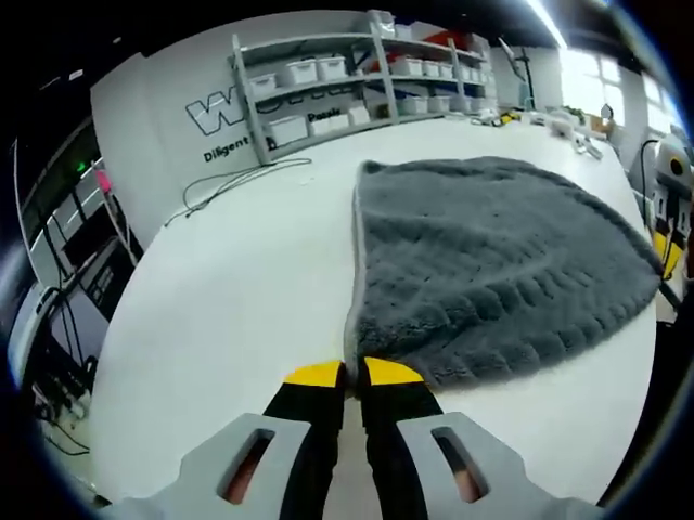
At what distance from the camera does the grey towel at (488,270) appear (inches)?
5.3 in

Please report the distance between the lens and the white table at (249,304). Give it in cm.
19.4 cm

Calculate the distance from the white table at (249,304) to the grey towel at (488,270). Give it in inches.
7.8 in

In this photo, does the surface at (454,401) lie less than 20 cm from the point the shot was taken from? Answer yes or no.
yes

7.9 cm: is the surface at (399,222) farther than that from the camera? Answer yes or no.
yes

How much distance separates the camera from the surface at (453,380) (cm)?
10.0 cm

